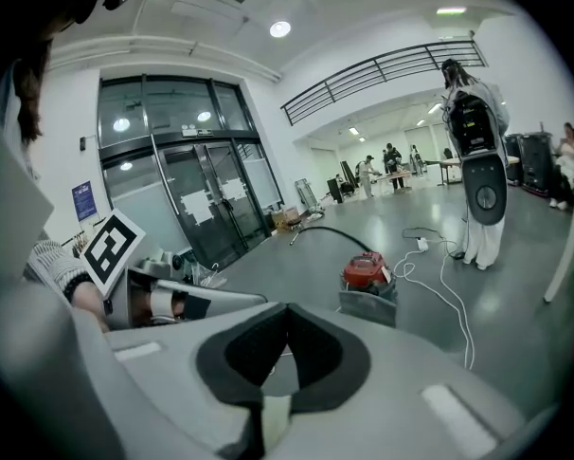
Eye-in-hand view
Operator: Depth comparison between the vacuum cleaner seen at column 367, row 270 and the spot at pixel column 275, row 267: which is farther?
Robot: That's the spot at pixel column 275, row 267.
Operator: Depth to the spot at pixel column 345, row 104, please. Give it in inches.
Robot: It's about 115.6 in away.
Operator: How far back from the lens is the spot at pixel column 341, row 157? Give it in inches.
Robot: Roughly 273.4 in.
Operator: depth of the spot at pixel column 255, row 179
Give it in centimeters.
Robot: Roughly 336.9 cm.
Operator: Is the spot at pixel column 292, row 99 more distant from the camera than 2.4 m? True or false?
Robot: True
